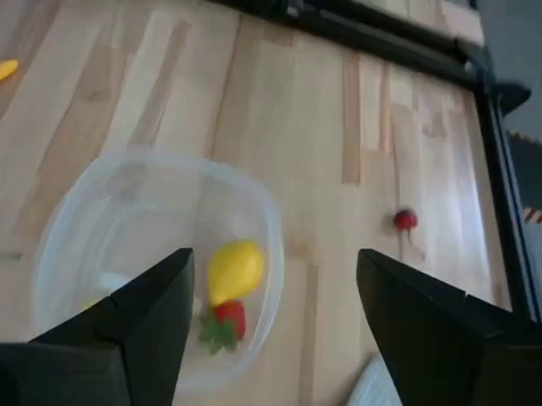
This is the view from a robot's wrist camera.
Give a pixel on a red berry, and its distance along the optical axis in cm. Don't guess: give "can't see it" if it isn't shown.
column 225, row 327, 28.8cm

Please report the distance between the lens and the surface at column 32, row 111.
32.1cm.

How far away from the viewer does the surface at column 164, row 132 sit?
35.7cm.

